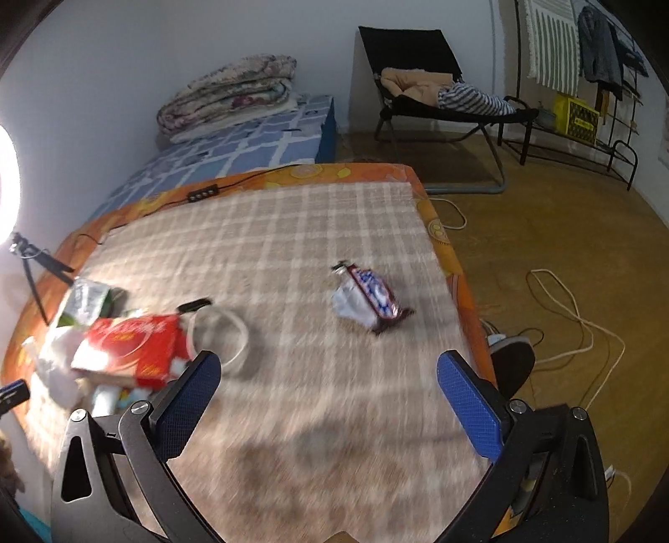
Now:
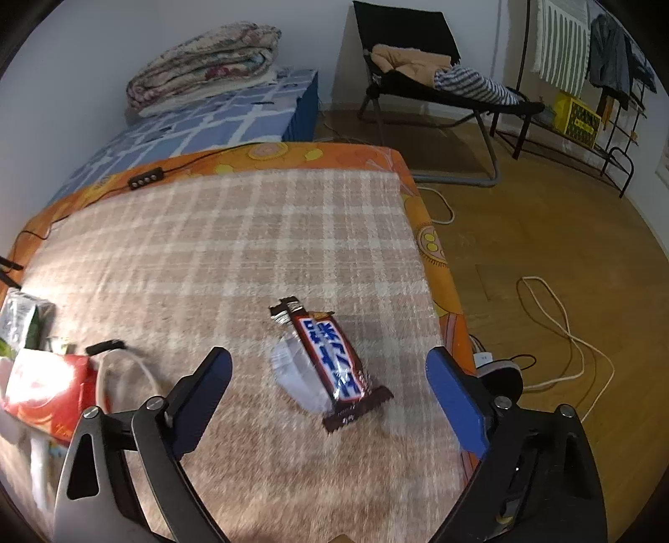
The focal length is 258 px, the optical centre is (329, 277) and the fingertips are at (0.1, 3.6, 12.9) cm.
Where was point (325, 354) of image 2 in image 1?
[370, 289]
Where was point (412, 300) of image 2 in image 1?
[425, 264]
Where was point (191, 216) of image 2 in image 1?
[255, 218]
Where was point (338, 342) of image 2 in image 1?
[378, 281]
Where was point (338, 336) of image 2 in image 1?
[378, 279]
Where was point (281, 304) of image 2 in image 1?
[339, 264]
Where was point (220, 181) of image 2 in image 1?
[275, 194]
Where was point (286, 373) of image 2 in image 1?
[343, 309]
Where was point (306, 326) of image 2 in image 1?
[357, 273]
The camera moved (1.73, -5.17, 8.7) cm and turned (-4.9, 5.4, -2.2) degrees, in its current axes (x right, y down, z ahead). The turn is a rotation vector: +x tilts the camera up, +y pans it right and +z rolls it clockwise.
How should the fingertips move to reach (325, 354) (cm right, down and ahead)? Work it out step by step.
Match in image 1: (370, 289)
Lens distortion: small
With the camera's turn undone = (370, 289) rotated by (4.9, -5.4, 2.2) degrees = (345, 268)
Parallax in y = 268 - 354 = -86 px
Pixels from centre = 268 - 277 = -9 px
Depth = (focal length * move down - pixels from centre * move ahead) / parallax = (258 * (-5.17) - (-9) * 8.7) / (-86) = (-1333.86 - (-78.3)) / (-86) = -1255.56 / (-86) = 14.6 cm
Right of the camera ≈ -0.2 cm
Down from the camera ≈ 4.5 cm
Offset = (right, down, depth) - fingertips = (-0.2, 4.5, 14.6) - (0.1, 3.6, 12.9) = (-0.3, 0.9, 1.7) cm
Between the fingers? maybe
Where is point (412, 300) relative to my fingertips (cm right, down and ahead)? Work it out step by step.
Match in image 1: (425, 264)
Lens distortion: small
With the camera's turn undone = (425, 264) rotated by (4.9, -5.4, 2.2) degrees = (400, 246)
Parallax in y = 246 - 300 = -54 px
Pixels from centre = 246 - 277 = -31 px
Depth = (focal length * move down - pixels from centre * move ahead) / parallax = (258 * (-5.17) - (-31) * 8.7) / (-54) = (-1333.86 - (-269.7)) / (-54) = -1064.16 / (-54) = 19.7 cm
Right of the camera ≈ 6.6 cm
Down from the camera ≈ 1.8 cm
Offset = (right, down, depth) - fingertips = (6.6, 1.8, 19.7) - (0.1, 3.6, 12.9) = (6.5, -1.8, 6.8) cm
Between the fingers? no
